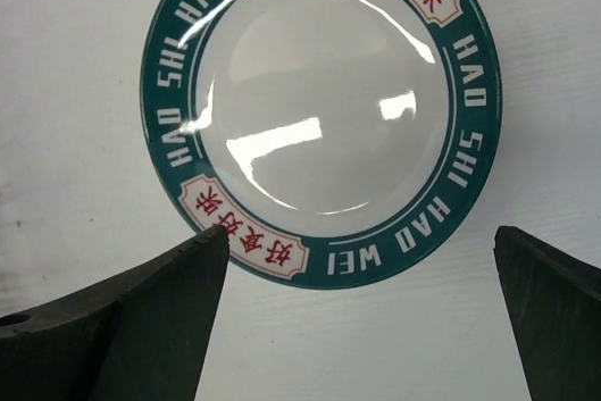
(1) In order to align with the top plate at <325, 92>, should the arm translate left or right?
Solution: The answer is left.
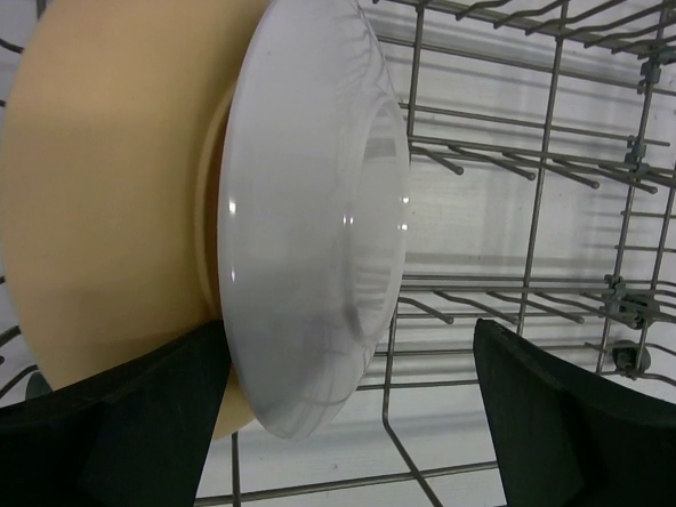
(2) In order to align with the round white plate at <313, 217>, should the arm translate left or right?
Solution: The answer is left.
